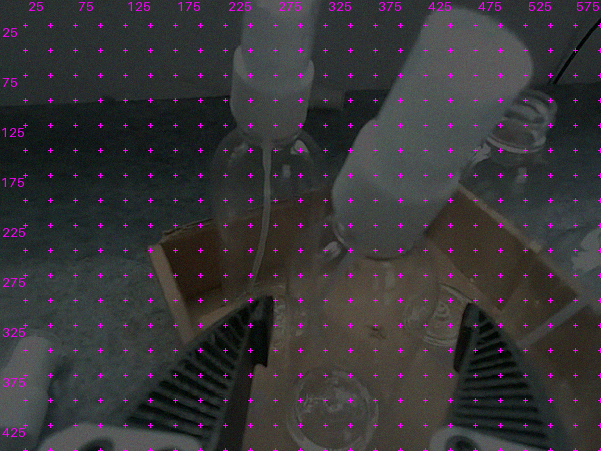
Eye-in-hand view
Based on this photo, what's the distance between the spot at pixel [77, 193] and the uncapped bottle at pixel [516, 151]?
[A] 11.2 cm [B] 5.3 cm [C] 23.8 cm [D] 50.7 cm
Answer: C
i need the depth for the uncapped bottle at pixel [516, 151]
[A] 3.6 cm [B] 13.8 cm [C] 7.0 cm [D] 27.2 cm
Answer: B
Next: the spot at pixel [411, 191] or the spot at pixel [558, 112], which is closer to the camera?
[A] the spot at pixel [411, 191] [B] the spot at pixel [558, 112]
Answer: A
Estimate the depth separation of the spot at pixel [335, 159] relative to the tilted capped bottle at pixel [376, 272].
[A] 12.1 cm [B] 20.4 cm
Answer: B
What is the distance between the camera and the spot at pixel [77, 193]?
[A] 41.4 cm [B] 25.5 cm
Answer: B
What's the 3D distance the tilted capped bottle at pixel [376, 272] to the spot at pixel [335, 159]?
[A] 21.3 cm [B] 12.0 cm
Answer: A
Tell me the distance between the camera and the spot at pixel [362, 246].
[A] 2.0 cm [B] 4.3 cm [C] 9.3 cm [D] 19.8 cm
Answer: C
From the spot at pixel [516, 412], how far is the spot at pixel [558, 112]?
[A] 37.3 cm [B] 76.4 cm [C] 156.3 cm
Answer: A
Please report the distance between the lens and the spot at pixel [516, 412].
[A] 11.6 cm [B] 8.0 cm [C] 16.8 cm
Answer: B
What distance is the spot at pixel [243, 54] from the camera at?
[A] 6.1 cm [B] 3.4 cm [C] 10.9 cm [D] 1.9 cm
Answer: C
